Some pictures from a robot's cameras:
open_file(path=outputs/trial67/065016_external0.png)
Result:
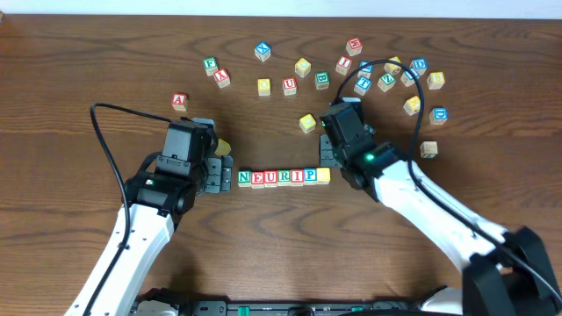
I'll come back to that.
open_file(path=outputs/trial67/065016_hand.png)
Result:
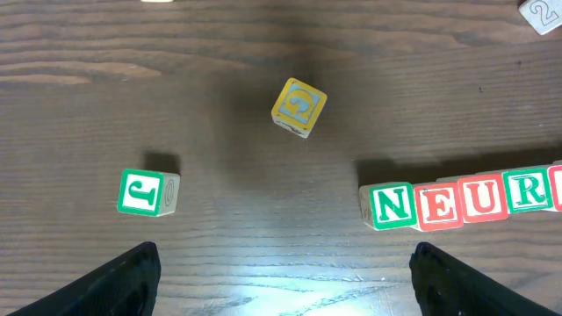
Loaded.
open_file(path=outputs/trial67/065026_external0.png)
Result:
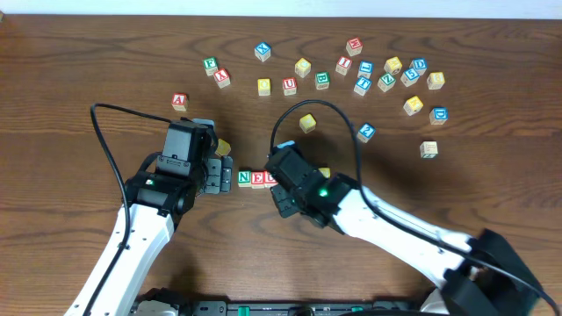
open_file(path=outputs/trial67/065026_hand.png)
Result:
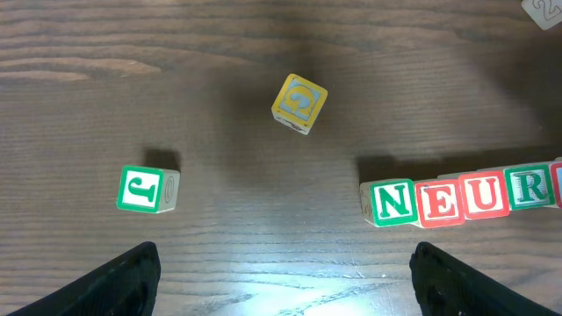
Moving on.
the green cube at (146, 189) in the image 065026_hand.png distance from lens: 19.5 cm
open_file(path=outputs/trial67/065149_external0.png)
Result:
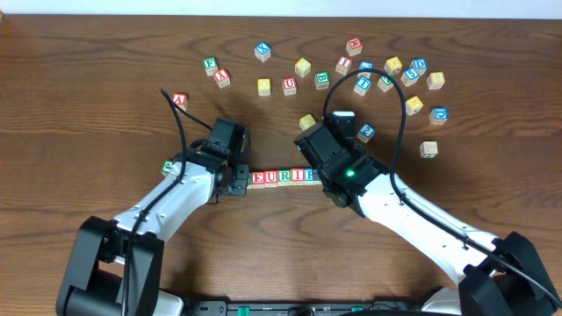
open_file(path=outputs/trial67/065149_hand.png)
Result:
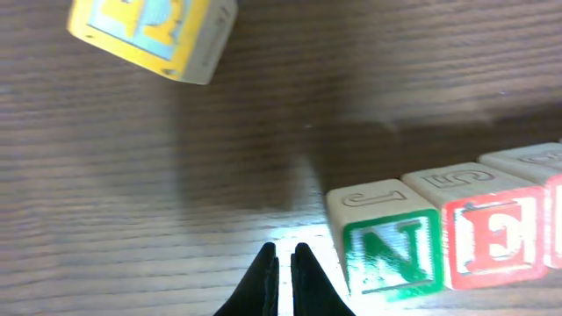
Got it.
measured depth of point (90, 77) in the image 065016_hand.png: 23.5 cm
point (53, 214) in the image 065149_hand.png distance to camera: 11.4 cm
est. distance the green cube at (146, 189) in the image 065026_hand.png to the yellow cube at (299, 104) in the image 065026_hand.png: 12.0 cm
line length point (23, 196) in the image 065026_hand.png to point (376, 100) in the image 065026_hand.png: 29.4 cm
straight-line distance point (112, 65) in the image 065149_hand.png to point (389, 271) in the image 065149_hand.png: 11.4 cm
